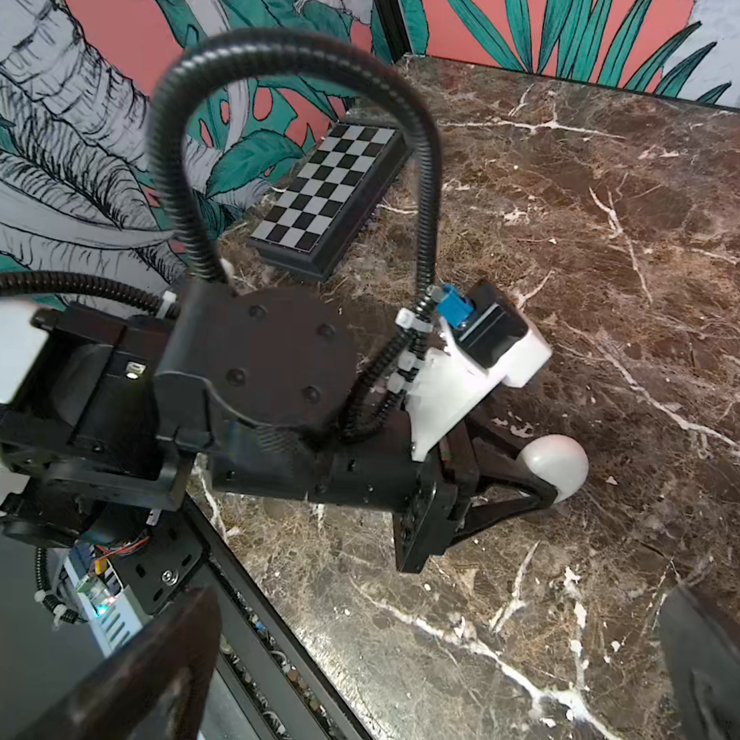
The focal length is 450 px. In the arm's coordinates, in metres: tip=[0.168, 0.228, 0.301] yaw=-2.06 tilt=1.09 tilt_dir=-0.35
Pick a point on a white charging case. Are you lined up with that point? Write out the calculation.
White charging case: at (558, 462)
Spot straight below the gripper: (540, 665)
Gap right in the image ≈ 0.031 m
Gap up in the image ≈ 0.098 m
Image right, in the arm's axes = (cos(yaw), sin(yaw)) = (cos(-2.06), sin(-2.06)) = (-0.470, -0.883)
Image up, in the arm's axes = (-sin(yaw), cos(yaw)) = (0.883, -0.470)
Move = gap right * image right + gap up * image up = 0.031 * (-0.470, -0.883) + 0.098 * (0.883, -0.470) = (0.072, -0.073) m
Goal = tip + move = (0.168, 0.228) + (0.072, -0.073) = (0.240, 0.155) m
Distance to move = sqrt(0.072^2 + (-0.073)^2) = 0.103 m
Lined up (within 0.02 m)? 0.103 >= 0.02, so no
